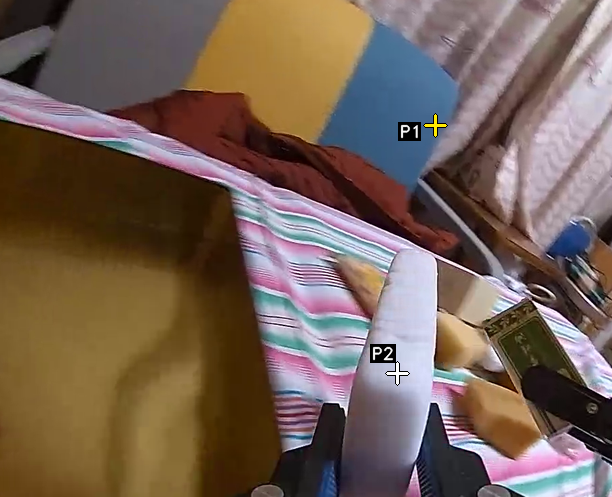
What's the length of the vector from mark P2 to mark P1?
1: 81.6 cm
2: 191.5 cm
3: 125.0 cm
3
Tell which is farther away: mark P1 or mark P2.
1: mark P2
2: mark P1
2
